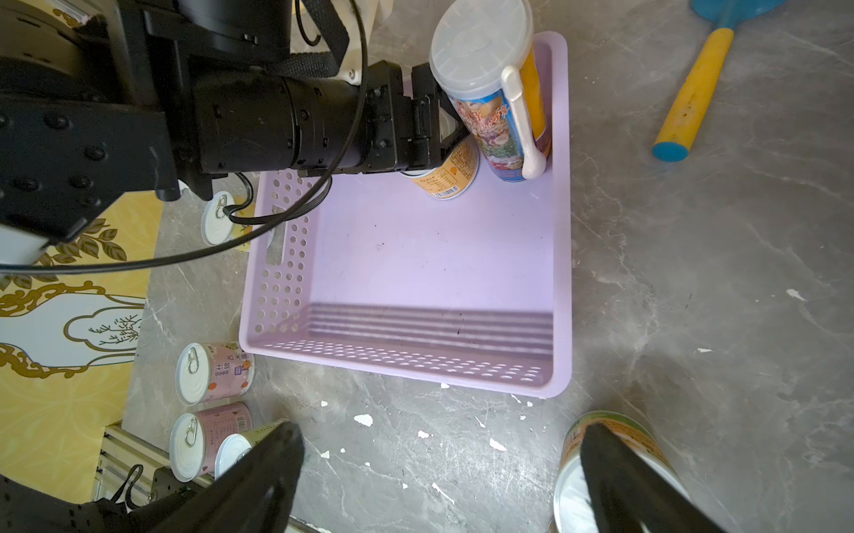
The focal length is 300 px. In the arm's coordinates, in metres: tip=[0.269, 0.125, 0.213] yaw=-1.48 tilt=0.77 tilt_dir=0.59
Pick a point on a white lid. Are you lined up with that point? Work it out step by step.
White lid: at (485, 30)
Where the gripper would land, going straight down: (514, 381)
Offset right in the picture: about 0.003 m
Offset up in the picture: about 0.205 m
Picture right, in the arm's axes = (cos(yaw), sin(yaw)) = (cos(-1.48), sin(-1.48)) = (0.091, -0.996)
Picture up, in the arm's axes = (-sin(yaw), cos(yaw)) = (0.996, 0.091)
Move = offset right * picture right + offset up * picture up = 0.003 * (0.091, -0.996) + 0.205 * (0.996, 0.091) = (0.204, 0.016) m
New position = tip + move = (0.269, 0.125) + (0.204, 0.016) = (0.473, 0.141) m
Length of the move = sqrt(0.204^2 + 0.016^2) = 0.205 m
Lined up (within 0.02 m)? 0.205 >= 0.02, so no
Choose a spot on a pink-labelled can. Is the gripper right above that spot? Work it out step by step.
Pink-labelled can: at (215, 371)
Where the gripper would land, going straight down: (514, 381)
Offset right in the picture: about -0.389 m
Offset up in the picture: about -0.019 m (measured in the arm's xy plane; from this camera angle, the point appears above the landing spot)
Picture right, in the arm's axes = (cos(yaw), sin(yaw)) = (cos(-1.48), sin(-1.48)) = (0.091, -0.996)
Picture up, in the arm's axes = (-sin(yaw), cos(yaw)) = (0.996, 0.091)
Move = offset right * picture right + offset up * picture up = -0.389 * (0.091, -0.996) + (-0.019) * (0.996, 0.091) = (-0.054, 0.386) m
New position = tip + move = (0.269, 0.125) + (-0.054, 0.386) = (0.215, 0.511) m
Length of the move = sqrt((-0.054)^2 + 0.386^2) = 0.390 m
Lined up (within 0.02 m)? 0.390 >= 0.02, so no
